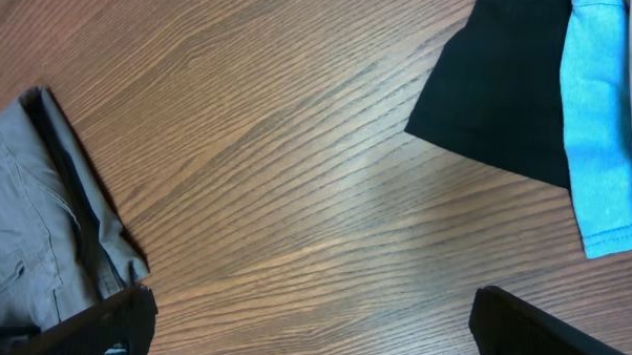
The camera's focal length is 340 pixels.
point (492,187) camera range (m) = 0.254
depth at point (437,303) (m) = 0.276
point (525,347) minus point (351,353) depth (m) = -0.231
